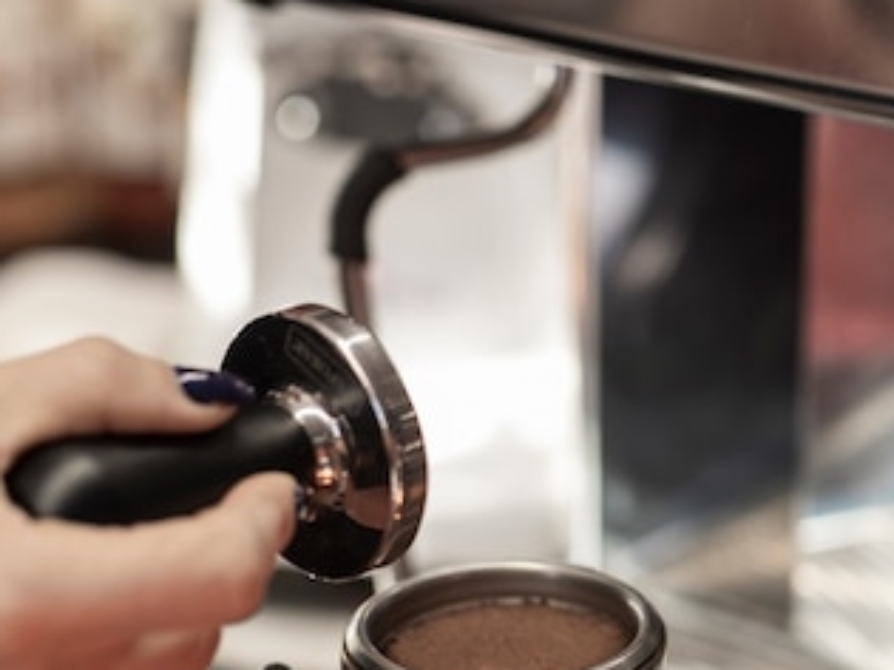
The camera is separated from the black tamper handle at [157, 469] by 30.6 in.
